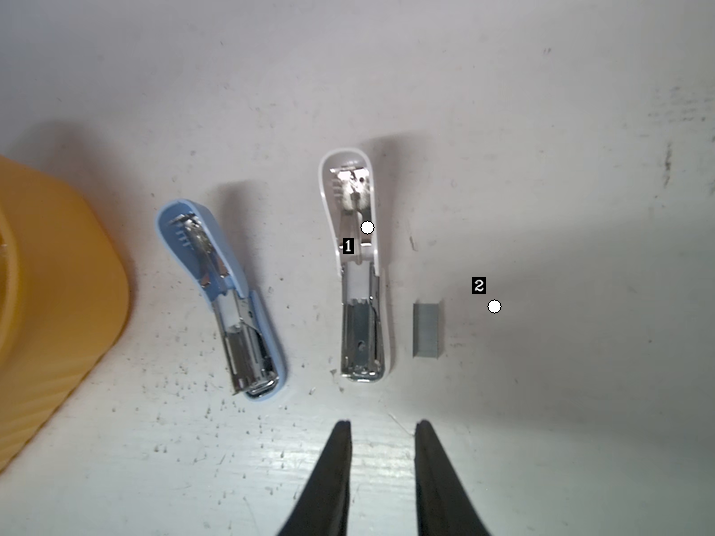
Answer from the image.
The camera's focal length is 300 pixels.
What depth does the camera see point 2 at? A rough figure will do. about 15 cm
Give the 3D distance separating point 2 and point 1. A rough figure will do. about 8 cm
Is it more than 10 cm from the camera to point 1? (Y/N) Y
